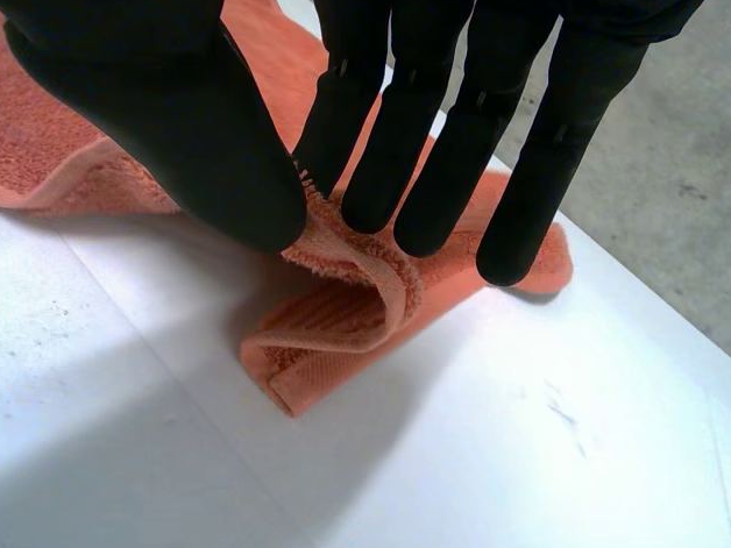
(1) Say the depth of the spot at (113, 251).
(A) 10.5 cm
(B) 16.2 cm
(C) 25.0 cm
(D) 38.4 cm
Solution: (B)
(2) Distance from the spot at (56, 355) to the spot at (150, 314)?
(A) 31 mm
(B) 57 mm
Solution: (A)
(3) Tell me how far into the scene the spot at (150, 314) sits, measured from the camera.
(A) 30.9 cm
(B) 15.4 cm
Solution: (B)
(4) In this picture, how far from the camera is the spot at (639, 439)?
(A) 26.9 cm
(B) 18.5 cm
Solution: (A)
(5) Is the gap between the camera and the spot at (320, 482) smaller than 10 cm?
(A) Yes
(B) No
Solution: (B)
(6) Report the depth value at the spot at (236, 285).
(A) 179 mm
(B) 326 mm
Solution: (A)
